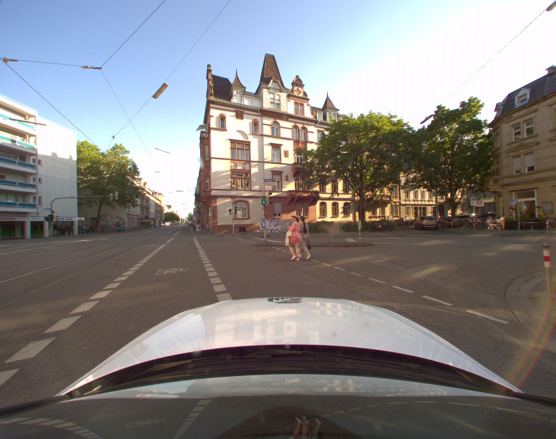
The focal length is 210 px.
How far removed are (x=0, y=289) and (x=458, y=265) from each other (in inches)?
505

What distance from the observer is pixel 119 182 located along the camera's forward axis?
144 ft

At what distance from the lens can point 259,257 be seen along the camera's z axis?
28.4 feet

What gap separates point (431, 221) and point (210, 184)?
89.8 ft

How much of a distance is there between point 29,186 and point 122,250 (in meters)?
31.1

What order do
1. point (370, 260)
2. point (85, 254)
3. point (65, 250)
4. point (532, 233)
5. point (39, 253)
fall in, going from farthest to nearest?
point (532, 233), point (65, 250), point (39, 253), point (85, 254), point (370, 260)

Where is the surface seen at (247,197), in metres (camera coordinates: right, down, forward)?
(-4.73, -2.74, 28.31)

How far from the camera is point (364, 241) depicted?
14071 millimetres

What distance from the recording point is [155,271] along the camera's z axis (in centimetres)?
656

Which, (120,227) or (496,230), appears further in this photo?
(120,227)

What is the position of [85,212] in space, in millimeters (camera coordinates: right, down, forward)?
(-46336, -1451, 48975)

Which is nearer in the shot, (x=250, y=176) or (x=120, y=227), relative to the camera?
(x=250, y=176)

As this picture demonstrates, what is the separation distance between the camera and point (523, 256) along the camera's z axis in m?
8.02

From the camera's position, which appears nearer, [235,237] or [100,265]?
[100,265]

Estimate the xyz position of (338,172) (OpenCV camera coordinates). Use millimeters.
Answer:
(5696, -4536, 20962)

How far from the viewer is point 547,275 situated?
214 inches

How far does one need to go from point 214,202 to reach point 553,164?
115 feet

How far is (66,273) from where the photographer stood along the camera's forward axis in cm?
675

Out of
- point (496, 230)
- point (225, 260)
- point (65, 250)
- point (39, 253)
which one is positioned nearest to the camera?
point (225, 260)

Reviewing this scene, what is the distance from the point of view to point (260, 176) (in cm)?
2920

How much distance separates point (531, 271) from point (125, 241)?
1021 inches

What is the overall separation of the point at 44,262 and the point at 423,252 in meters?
16.5

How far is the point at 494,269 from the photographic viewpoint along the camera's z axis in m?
6.16
